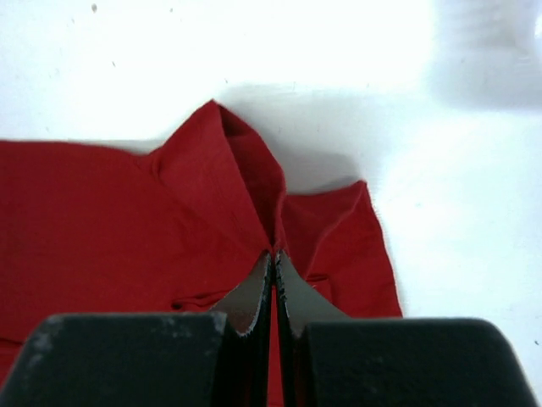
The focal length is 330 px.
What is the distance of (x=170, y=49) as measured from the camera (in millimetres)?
294

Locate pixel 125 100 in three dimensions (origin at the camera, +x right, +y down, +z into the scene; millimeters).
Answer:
(-144, -103, 313)

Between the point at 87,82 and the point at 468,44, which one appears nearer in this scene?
the point at 468,44

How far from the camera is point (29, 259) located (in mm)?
388

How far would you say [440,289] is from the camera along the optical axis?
1.095 ft

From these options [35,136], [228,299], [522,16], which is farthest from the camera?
[35,136]

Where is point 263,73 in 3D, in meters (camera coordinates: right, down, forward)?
(-0.012, -0.118, 0.290)

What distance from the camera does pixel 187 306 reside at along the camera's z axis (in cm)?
37.3

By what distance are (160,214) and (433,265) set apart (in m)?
0.28

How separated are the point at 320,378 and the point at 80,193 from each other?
1.264 feet

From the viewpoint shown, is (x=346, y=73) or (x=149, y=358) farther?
(x=346, y=73)

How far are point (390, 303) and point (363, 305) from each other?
2.7cm

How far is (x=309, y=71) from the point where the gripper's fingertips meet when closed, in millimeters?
194

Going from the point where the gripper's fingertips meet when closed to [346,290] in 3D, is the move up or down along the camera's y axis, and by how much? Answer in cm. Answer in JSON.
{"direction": "down", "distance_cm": 6.6}

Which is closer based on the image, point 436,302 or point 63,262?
point 436,302

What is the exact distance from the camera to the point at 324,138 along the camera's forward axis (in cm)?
30.1

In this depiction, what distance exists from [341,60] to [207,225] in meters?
0.20

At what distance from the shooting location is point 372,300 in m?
0.34

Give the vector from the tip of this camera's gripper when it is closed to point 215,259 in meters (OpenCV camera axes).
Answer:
(-0.065, 0.035, 0.204)

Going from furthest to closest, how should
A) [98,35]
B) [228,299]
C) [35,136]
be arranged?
[35,136] → [98,35] → [228,299]

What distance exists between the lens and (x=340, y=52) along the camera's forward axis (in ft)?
0.91

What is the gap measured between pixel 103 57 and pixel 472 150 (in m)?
0.34

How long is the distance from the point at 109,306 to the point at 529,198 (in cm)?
45.6

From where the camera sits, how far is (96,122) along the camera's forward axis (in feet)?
1.06

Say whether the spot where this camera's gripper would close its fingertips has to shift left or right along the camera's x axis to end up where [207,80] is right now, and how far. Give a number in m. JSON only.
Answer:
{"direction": "left", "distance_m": 0.061}

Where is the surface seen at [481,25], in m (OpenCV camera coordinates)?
(0.160, -0.144, 0.259)

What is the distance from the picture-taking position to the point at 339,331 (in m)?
0.03
